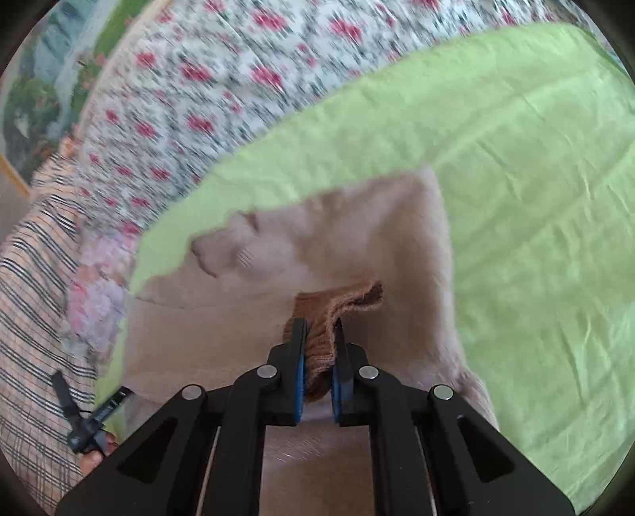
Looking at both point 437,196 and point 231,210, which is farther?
point 231,210

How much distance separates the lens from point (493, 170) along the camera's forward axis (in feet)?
0.482

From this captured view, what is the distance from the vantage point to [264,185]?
32.3cm

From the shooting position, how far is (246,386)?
7.0 centimetres

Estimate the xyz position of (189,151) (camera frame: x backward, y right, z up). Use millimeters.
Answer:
(-393, -243, 215)

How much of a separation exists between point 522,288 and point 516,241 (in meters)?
0.033

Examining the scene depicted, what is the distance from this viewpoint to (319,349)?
92 mm

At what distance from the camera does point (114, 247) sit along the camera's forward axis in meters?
0.532

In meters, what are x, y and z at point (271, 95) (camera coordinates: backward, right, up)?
(-0.323, -0.070, 0.267)

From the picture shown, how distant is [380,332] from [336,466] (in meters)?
0.090

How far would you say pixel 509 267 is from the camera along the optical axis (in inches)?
4.47

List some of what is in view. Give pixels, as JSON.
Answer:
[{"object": "brown cuff", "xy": [333, 314]}]

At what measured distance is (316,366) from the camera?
87 millimetres

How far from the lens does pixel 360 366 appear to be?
81 millimetres

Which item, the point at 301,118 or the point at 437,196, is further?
the point at 301,118

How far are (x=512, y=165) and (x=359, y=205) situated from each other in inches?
5.47

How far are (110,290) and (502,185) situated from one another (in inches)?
32.06

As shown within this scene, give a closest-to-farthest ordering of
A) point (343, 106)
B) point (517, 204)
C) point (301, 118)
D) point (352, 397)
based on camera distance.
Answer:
point (352, 397), point (517, 204), point (343, 106), point (301, 118)
